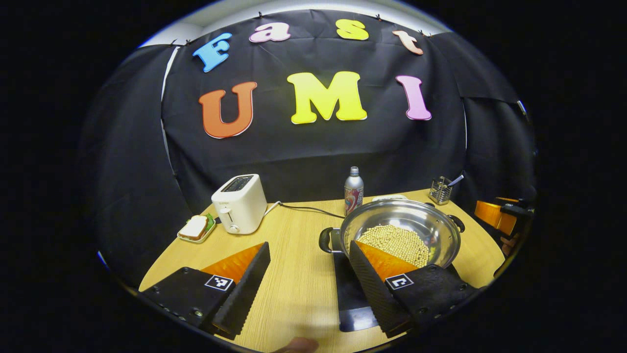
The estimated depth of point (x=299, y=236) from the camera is 0.431 m.
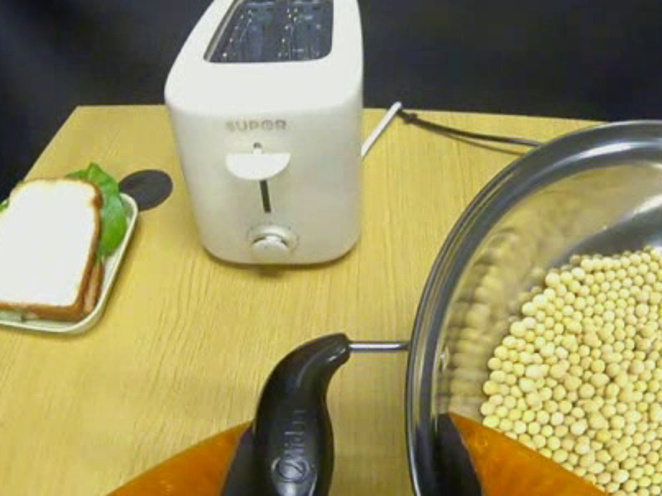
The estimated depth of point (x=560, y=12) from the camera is 0.482 m.
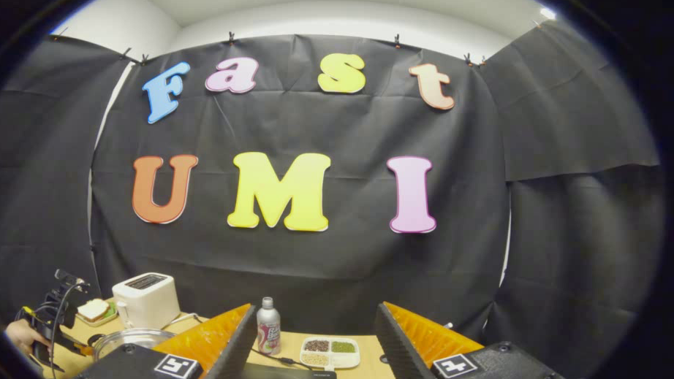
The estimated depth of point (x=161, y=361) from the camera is 0.046 m.
